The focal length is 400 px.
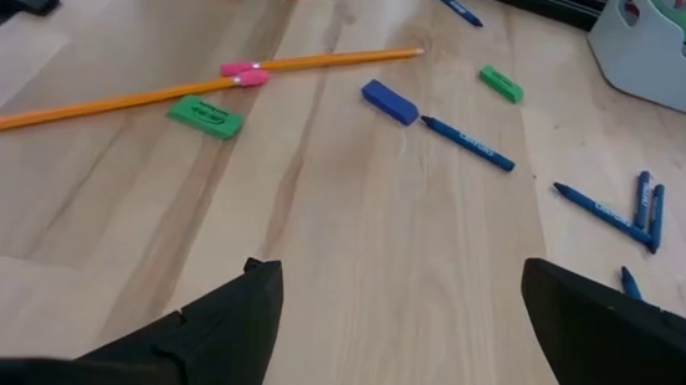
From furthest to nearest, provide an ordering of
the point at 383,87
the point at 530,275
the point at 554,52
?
the point at 554,52
the point at 383,87
the point at 530,275

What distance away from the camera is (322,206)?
0.874 ft

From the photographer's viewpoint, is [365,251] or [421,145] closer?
[365,251]

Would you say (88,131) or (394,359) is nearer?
(394,359)

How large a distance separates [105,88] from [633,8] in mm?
531

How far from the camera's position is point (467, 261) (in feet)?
0.865

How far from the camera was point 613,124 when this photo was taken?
1.325ft

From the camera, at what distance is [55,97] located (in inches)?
10.75

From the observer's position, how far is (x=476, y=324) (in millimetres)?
238

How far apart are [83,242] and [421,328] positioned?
0.192 metres

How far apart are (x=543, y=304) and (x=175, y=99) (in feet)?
0.912

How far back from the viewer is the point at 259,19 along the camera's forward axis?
374mm

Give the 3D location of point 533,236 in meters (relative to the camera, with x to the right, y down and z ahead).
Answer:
(0.142, 0.033, 0.290)

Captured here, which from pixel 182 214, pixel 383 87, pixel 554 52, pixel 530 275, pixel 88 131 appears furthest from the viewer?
pixel 554 52

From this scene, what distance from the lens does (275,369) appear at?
0.658 ft

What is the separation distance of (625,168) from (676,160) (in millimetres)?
78

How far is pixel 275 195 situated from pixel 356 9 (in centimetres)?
25.6

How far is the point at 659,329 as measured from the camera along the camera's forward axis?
0.063m

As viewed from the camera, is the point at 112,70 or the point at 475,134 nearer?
the point at 112,70

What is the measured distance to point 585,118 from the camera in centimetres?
39.8

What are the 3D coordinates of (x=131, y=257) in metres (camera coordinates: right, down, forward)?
(-0.114, 0.035, 0.220)

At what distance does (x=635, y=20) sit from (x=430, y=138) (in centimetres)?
30.4

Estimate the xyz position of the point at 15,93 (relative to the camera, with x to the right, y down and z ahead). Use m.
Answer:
(-0.209, -0.063, 0.268)
